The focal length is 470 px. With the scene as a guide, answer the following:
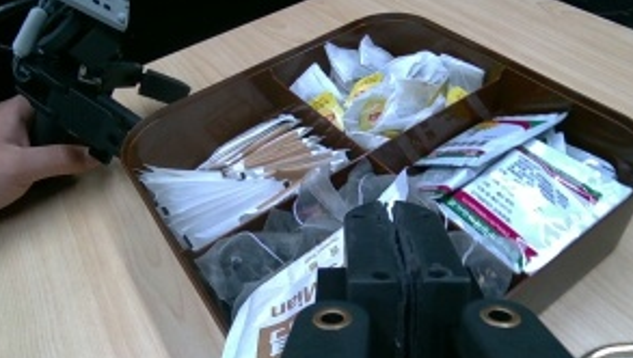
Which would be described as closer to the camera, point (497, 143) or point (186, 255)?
point (186, 255)

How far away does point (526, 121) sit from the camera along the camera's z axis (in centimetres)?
30.0

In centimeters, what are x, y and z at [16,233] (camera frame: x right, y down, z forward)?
(-22.7, 4.2, 37.0)

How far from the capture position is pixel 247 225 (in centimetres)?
26.7

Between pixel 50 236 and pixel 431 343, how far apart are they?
359mm

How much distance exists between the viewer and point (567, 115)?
0.295m

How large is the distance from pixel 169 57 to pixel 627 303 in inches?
18.96

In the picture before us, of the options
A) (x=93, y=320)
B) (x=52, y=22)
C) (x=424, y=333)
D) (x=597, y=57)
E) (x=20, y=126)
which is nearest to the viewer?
(x=424, y=333)

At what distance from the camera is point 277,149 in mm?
320

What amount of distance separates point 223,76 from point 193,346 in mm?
292

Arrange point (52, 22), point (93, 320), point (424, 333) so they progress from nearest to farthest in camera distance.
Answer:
point (424, 333), point (93, 320), point (52, 22)

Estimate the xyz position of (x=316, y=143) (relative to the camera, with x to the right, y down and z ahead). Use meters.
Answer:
(0.001, -0.024, 0.325)

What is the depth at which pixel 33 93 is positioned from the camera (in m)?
0.336

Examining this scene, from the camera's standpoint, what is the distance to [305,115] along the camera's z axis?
347 mm

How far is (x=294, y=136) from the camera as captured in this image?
33.4cm

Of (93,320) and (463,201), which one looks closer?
(463,201)

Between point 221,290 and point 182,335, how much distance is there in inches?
2.65

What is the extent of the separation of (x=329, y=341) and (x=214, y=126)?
32.0 cm

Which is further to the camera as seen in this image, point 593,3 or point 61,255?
point 593,3

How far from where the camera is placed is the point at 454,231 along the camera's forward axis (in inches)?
9.35

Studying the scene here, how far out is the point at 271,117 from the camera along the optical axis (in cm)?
38.7

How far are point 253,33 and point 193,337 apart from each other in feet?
1.201

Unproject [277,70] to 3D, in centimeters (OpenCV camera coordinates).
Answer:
(-2.9, -8.4, 37.3)
